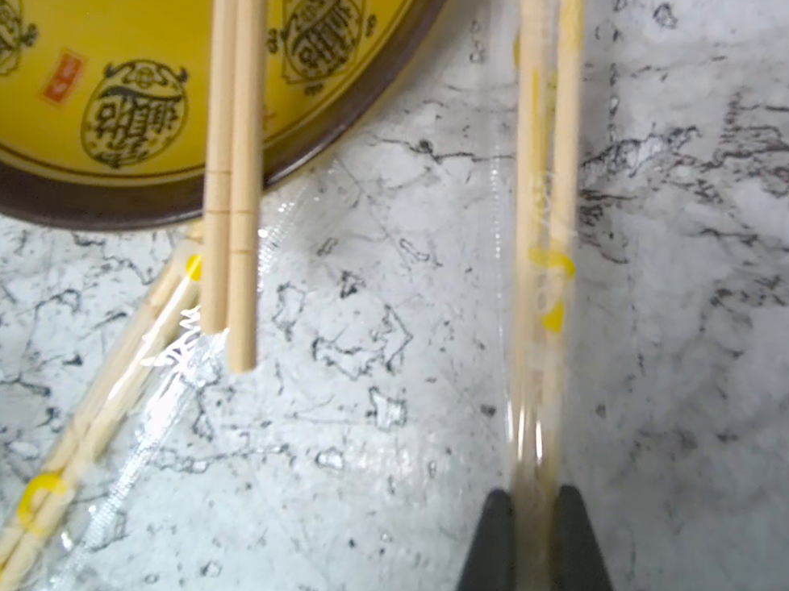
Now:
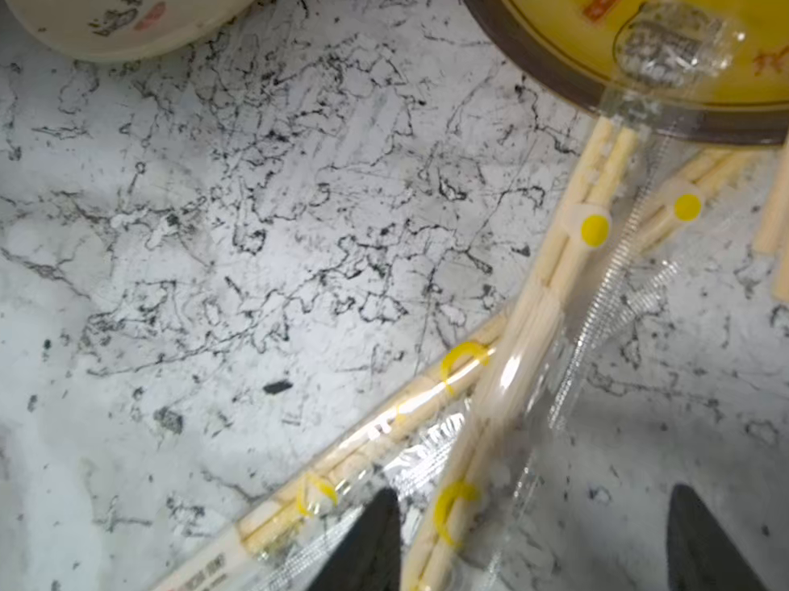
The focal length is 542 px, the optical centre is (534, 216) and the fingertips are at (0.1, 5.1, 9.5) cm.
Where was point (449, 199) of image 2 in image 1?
out of view
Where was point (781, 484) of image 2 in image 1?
[354, 498]
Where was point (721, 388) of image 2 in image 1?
[287, 431]
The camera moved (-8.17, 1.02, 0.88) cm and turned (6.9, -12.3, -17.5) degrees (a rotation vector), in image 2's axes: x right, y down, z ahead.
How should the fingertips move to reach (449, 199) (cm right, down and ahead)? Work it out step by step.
Same point in image 1: out of view, so can't triangulate
Depth ≈ 14.2 cm
Right of the camera = (x − centre x) × depth ÷ focal length = (449 − 534) × 14.2 ÷ 542 = -2.2 cm
Down from the camera = (y − centre y) × depth ÷ focal length = (199 − 216) × 14.2 ÷ 542 = -0.4 cm
Offset = (right, down, depth) − fingertips = (-2.2, -0.4, 14.2) − (0.1, 5.1, 9.5) = (-2.3, -5.5, 4.7) cm
Would the fingertips close on that exact spot? no
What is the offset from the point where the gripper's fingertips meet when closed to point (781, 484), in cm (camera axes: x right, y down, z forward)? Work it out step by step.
Same point in image 1: (354, 498)
Lens distortion: small
Without the rotation = (354, 498) rotated by (-6.9, 12.3, 17.5) degrees = (383, 512)
Disparity in x = 383 − 781 = -398 px
Pixels from centre = 383 − 534 = -151 px
Depth = (focal length × move right − pixels from centre × move ahead) ÷ disparity = (542 × (-8.17) − (-151) × 0.88) ÷ (-398) = (-4428.14 − (-132.88)) ÷ (-398) = -4295.26 ÷ (-398) = 10.8 cm
Right of the camera ≈ 4.9 cm
Down from the camera ≈ 5.0 cm
Offset = (right, down, depth) − fingertips = (4.9, 5.0, 10.8) − (0.1, 5.1, 9.5) = (4.8, -0.1, 1.3) cm
Would the fingertips close on that exact spot? maybe
